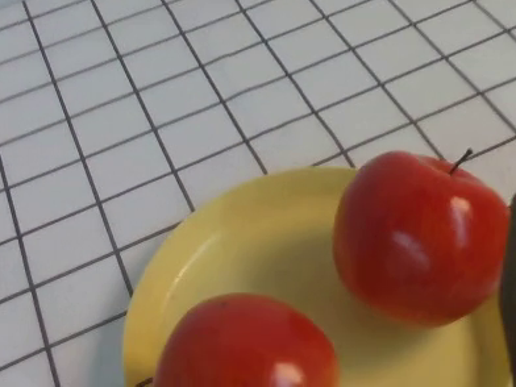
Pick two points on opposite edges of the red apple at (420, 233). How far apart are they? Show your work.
Physical size ≈ 7.3 cm
Edge pixels: (402, 319), (436, 159)
Size in pixels = √((436 - 402)² + (319 - 159)²) = 164 px
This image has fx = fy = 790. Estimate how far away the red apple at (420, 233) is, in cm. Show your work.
Distance = focal length × physical size / size in pixels = 790 × 7.3 / 164 = 35.2 cm
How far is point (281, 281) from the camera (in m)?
0.416
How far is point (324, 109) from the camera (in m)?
0.499
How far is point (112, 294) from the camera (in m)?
0.429
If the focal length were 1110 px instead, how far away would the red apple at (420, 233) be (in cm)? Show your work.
Distance = focal length × physical size / size in pixels = 1110 × 7.3 / 164 = 49.4 cm
